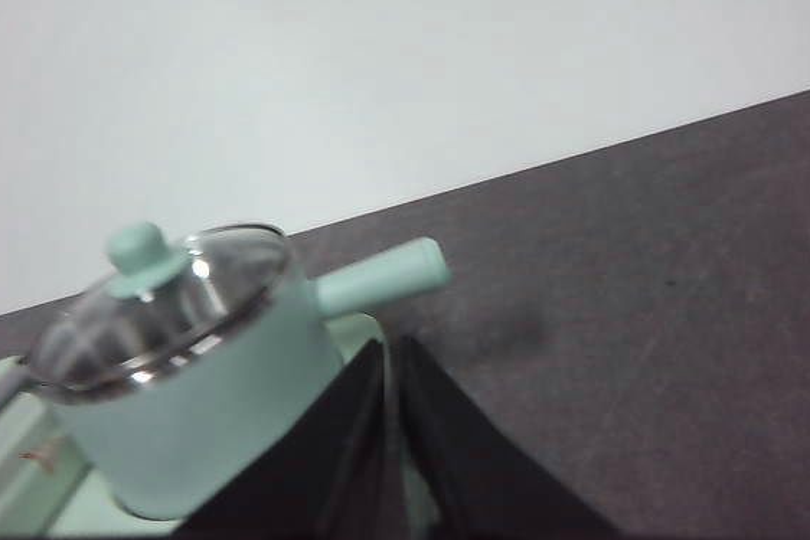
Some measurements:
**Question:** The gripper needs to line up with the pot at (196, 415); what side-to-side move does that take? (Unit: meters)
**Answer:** left 0.095 meters

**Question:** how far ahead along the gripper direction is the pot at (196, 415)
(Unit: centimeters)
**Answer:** roughly 15.8 centimeters

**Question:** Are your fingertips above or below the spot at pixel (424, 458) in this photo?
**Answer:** above

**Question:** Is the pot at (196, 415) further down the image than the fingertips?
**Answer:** yes

